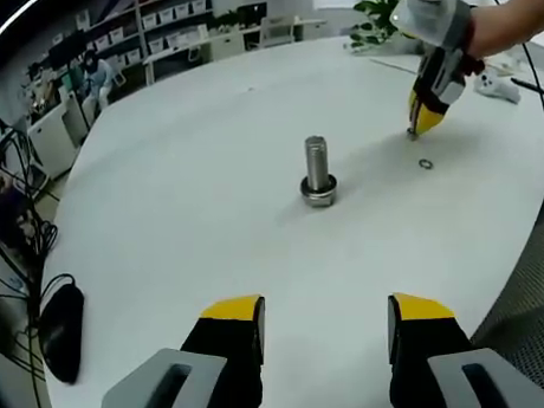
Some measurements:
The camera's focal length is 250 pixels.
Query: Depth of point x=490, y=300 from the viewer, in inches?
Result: I'd say 5 inches.
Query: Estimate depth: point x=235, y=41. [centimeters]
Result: Around 252 centimeters.
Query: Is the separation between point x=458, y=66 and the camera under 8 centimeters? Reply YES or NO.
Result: NO
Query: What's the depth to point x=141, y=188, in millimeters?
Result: The depth is 333 millimeters.
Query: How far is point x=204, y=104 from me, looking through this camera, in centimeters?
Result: It's 53 centimeters away.
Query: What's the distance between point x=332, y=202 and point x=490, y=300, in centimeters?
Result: They're about 18 centimeters apart.
